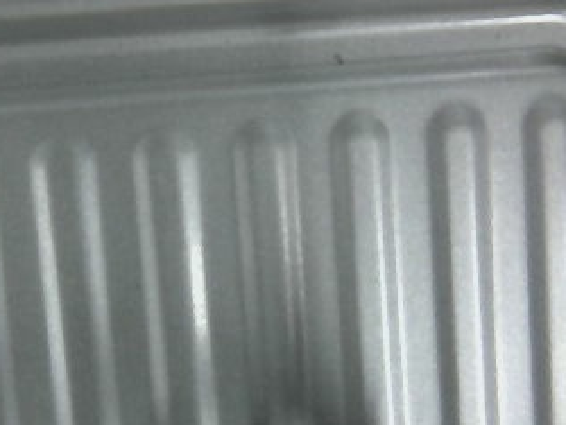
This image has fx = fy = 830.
**What's the depth to pixel <511, 130> (centimeters)? Roughly is fine. Return JSON.**
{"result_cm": 18}

**Can you tell how far pixel <174, 178> is from the camera (centimeters)? Roughly is fine. Return JSON.**
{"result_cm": 17}

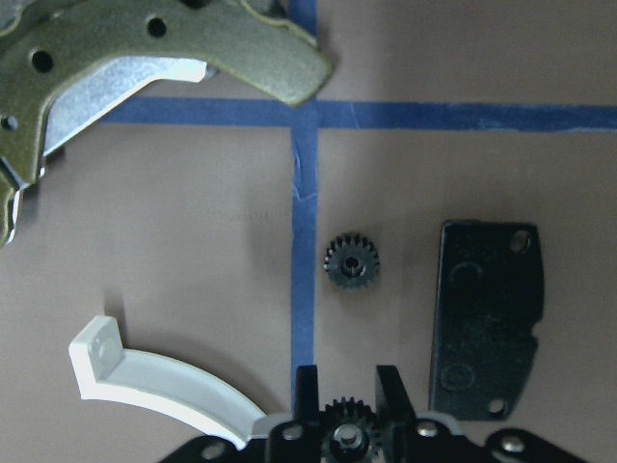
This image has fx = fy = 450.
**What's the depth to pixel <519, 447> (centimeters)? Roughly is fine. Return JSON.**
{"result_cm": 10}

**Can you tell how far pixel <127, 422> is from the camera (centimeters)? Roughly is fine. Return JSON.**
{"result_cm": 22}

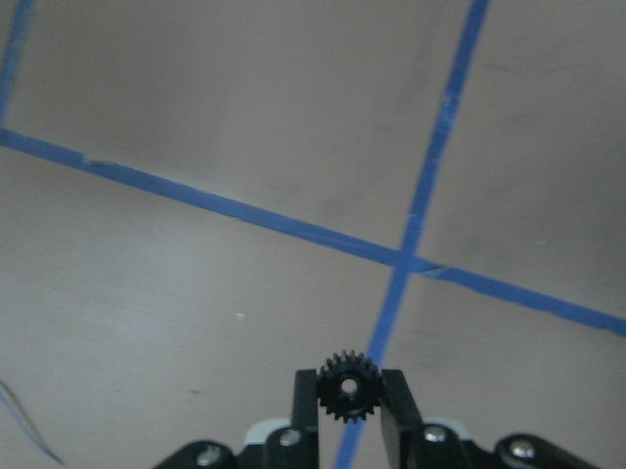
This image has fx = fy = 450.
**What's the depth to pixel <380, 152> (centimeters)? Roughly is fine. Return JSON.**
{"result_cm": 25}

**Can you tell how far pixel <514, 280> is from the camera (centimeters)? Roughly is fine. Return JSON.**
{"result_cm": 25}

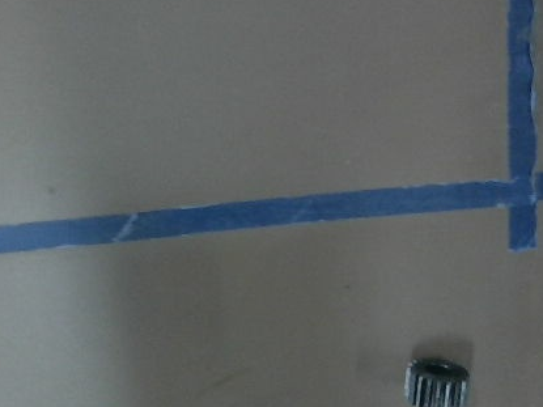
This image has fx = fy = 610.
**What's the depth to pixel <423, 20> (centimeters)? Roughly is fine. Return JSON.**
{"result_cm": 19}

**Can you tell how far pixel <314, 81> is from the camera (centimeters)? Roughly is fine. Return JSON.**
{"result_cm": 19}

